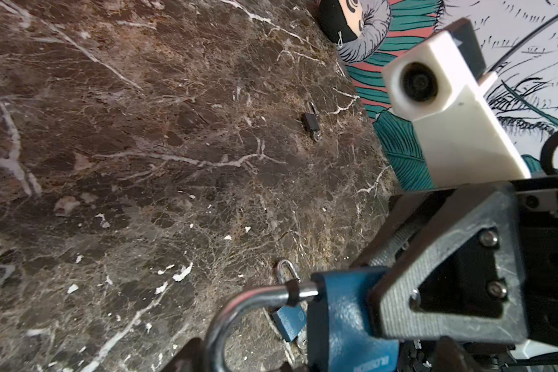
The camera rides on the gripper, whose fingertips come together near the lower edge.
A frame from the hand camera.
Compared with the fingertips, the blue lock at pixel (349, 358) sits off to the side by 1 cm right.
